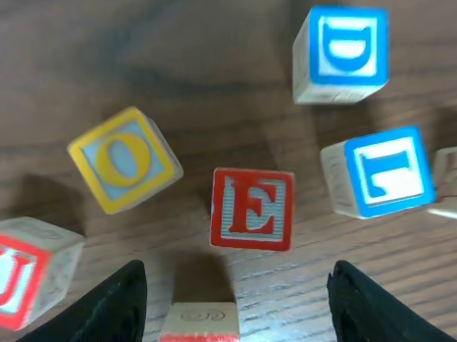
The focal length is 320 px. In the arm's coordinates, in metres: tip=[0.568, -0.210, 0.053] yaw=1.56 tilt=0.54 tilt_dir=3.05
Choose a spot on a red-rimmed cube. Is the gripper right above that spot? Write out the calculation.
Red-rimmed cube: pixel (199, 323)
Where the gripper would land: (227, 250)
Offset right in the picture ≈ -0.011 m
Offset up in the picture ≈ -0.025 m
Picture right, in the arm's axes = (cos(yaw), sin(yaw)) = (cos(1.56), sin(1.56)) = (0.011, 1.000)
Picture up, in the arm's axes = (-sin(yaw), cos(yaw)) = (-1.000, 0.011)
Move = offset right * picture right + offset up * picture up = -0.011 * (0.011, 1.000) + (-0.025) * (-1.000, 0.011) = (0.025, -0.011) m
Goal = tip + move = (0.568, -0.210) + (0.025, -0.011) = (0.593, -0.221) m
Length of the move = sqrt(0.025^2 + (-0.011)^2) = 0.027 m
Lined up (within 0.02 m)? 0.027 >= 0.02, so no
